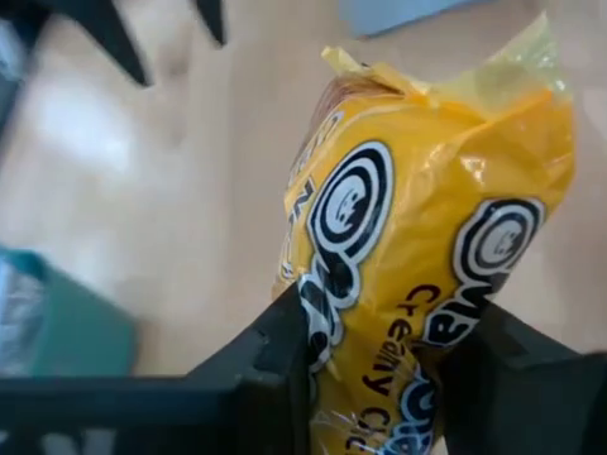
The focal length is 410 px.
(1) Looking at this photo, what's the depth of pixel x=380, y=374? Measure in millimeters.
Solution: Pixel x=380, y=374 sits about 72 mm away.
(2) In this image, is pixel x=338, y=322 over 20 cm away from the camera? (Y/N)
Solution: N.
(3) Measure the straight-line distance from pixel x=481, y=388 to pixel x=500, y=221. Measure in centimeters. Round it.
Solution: ~3 cm
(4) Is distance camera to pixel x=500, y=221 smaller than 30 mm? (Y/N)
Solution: N.
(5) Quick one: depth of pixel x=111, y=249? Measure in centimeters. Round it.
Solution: I'd estimate 33 cm.
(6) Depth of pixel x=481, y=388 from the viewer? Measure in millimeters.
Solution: It's 65 mm away.
